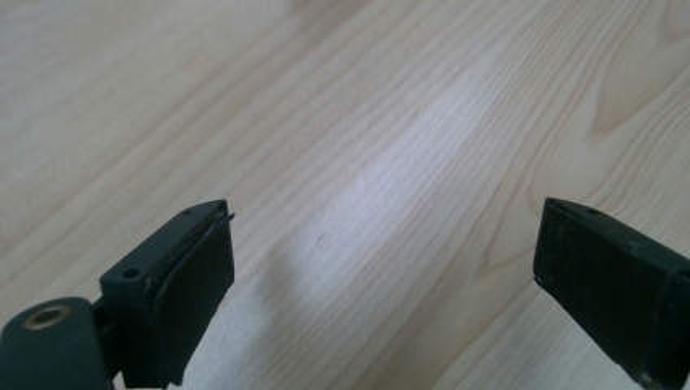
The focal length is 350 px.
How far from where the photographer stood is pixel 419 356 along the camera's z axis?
11.2 cm

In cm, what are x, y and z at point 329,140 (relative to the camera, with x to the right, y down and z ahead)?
(-0.5, -2.1, 13.8)

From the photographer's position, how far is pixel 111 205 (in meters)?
0.133

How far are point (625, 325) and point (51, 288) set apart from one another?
0.169 meters

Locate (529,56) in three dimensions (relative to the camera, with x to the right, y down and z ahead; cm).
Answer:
(7.9, -5.9, 14.8)

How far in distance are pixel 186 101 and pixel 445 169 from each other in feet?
0.357

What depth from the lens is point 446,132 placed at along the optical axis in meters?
0.138

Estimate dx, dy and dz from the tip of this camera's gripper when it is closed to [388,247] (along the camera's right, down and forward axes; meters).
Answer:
(0.005, 0.012, 0.012)

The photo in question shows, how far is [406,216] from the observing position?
0.127m

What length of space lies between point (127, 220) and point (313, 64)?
9.6 cm

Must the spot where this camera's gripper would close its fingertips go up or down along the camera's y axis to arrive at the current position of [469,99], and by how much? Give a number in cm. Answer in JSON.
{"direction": "up", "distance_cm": 4.5}

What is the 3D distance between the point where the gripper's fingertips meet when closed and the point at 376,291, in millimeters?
27

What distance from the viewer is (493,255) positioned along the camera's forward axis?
122 millimetres

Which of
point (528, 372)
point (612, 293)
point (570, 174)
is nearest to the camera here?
point (612, 293)

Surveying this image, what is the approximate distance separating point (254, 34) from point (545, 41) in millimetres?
127

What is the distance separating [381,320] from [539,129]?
0.095m

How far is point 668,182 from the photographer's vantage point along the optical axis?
0.419 ft

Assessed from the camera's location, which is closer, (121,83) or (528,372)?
(528,372)

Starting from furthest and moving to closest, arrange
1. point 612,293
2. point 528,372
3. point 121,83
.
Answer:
1. point 121,83
2. point 528,372
3. point 612,293

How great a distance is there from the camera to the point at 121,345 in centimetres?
6.1

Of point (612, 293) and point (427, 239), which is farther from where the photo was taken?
point (427, 239)

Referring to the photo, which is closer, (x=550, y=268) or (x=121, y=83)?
(x=550, y=268)

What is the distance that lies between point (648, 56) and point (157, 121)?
0.674 feet

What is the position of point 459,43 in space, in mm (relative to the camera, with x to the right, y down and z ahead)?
(50, -65, 151)

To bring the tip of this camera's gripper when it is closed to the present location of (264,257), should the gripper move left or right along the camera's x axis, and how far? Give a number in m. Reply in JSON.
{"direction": "left", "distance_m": 0.039}

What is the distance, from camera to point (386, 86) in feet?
0.477

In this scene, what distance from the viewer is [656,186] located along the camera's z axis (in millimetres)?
128
